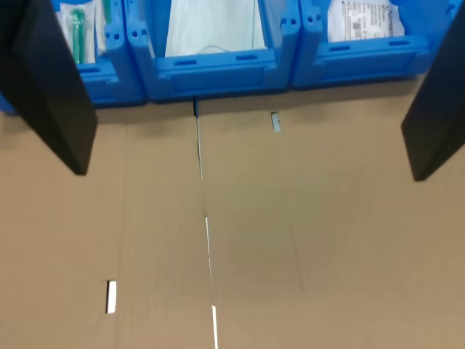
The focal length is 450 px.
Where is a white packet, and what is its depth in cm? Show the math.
Pixel: (364, 18)
Edge pixels: (328, 21), (399, 21)
Span in pixels = 399 − 328 = 71 px
Physical span ≈ 8.1 cm
Depth = focal length × physical span ÷ span in pixels = 450 × 8.1 ÷ 71 = 51.3 cm
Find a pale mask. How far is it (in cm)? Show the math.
Pixel: (213, 28)
Edge pixels: (168, 28), (261, 28)
Span in pixels = 261 − 168 = 93 px
Physical span ≈ 10.2 cm
Depth = focal length × physical span ÷ span in pixels = 450 × 10.2 ÷ 93 = 49.4 cm
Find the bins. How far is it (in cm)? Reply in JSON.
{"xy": [218, 54], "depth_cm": 43.4}
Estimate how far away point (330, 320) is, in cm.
35.4
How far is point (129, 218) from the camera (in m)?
0.404
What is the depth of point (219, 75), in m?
0.438
